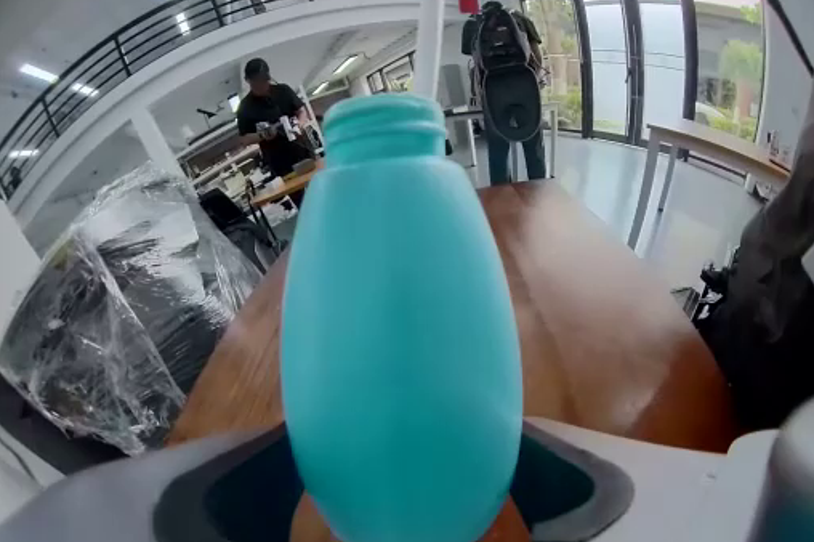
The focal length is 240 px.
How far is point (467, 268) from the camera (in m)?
0.051
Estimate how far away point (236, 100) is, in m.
2.569
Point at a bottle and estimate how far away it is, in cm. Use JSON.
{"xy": [401, 353], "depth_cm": 4.8}
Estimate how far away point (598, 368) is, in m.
0.163
